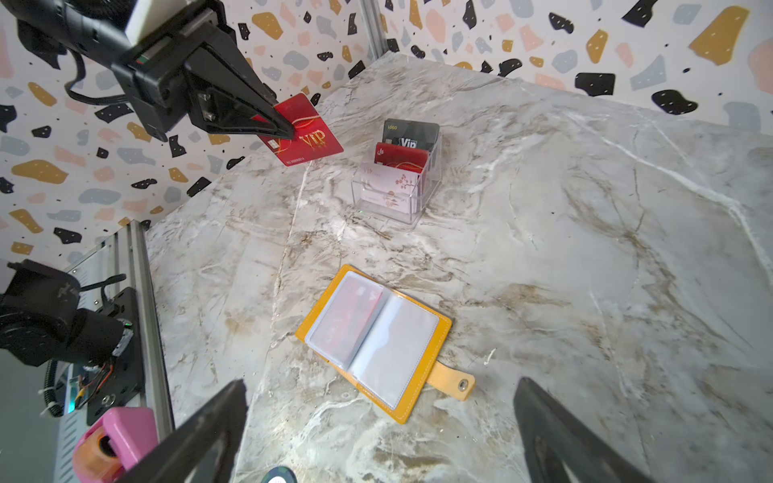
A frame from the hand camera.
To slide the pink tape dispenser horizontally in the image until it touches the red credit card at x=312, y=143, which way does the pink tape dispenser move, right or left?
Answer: Right.
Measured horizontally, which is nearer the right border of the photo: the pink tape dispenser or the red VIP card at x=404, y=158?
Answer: The red VIP card.
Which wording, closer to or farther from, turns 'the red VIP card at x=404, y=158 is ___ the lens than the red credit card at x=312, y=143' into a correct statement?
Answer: Farther from.
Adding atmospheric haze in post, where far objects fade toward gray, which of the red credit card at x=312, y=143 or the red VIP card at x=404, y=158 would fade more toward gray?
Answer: The red VIP card.
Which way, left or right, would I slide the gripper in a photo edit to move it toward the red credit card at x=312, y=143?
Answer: Left.
